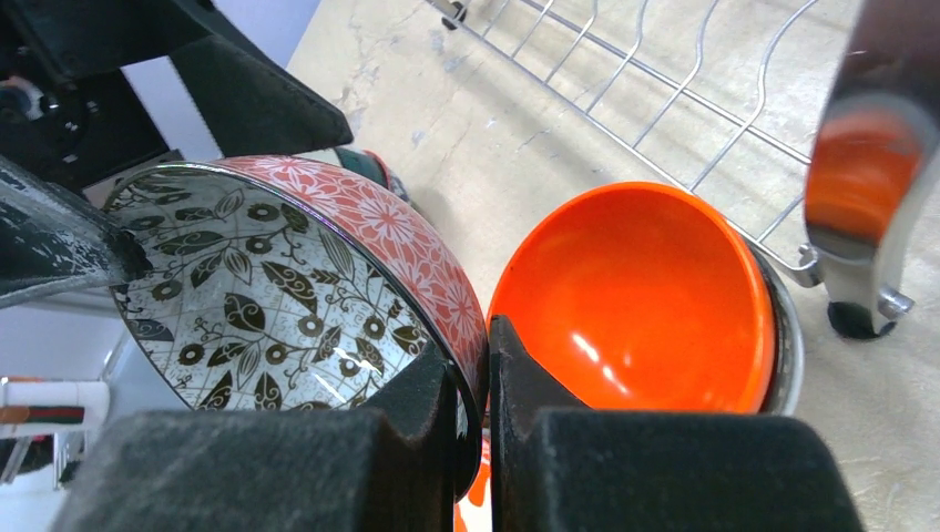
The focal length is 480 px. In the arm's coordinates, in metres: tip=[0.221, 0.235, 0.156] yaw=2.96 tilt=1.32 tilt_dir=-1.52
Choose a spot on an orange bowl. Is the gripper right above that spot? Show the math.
Orange bowl: pixel (631, 296)
Spot straight below the gripper: (591, 353)
Offset right in the image ≈ 0.019 m
Offset up in the image ≈ 0.022 m
Image right, in the arm's axes = (cos(yaw), sin(yaw)) = (cos(2.96), sin(2.96)) = (-0.984, 0.181)
Image up, in the arm's axes = (-sin(yaw), cos(yaw)) = (-0.181, -0.984)
Move = offset right × image right + offset up × image up = 0.019 × (-0.984, 0.181) + 0.022 × (-0.181, -0.984) = (-0.023, -0.018) m
Goal = tip + move = (0.221, 0.235) + (-0.023, -0.018) = (0.198, 0.217) m
Distance to move = √((-0.023)² + (-0.018)²) = 0.029 m
Lined up (within 0.02 m)? 0.029 ≥ 0.02, so no
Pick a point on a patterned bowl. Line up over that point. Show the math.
Patterned bowl: pixel (302, 288)
Spot straight below the gripper: (591, 353)
Offset right in the image ≈ -0.048 m
Offset up in the image ≈ 0.013 m
Image right, in the arm's axes = (cos(yaw), sin(yaw)) = (cos(2.96), sin(2.96)) = (-0.984, 0.181)
Image up, in the arm's axes = (-sin(yaw), cos(yaw)) = (-0.181, -0.984)
Move = offset right × image right + offset up × image up = -0.048 × (-0.984, 0.181) + 0.013 × (-0.181, -0.984) = (0.045, -0.021) m
Goal = tip + move = (0.221, 0.235) + (0.045, -0.021) = (0.266, 0.214) m
Distance to move = √(0.045² + (-0.021)²) = 0.050 m
Already lined up (within 0.02 m)? 0.050 ≥ 0.02, so no
